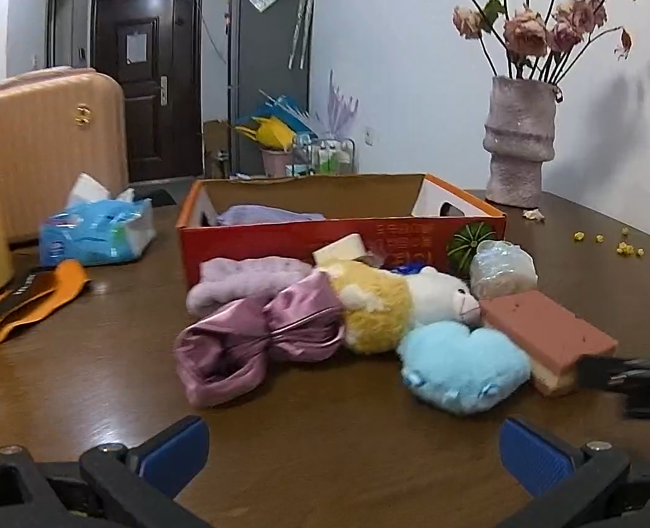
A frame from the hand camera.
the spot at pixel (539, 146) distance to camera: 73.8 cm
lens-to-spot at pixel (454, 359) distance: 27.5 cm
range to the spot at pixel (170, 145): 460.3 cm
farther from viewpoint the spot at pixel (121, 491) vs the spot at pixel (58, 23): The spot at pixel (58, 23)
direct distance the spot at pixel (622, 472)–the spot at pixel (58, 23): 452.8 cm
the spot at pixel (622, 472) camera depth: 7.2 cm
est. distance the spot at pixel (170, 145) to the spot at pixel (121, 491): 498.7 cm
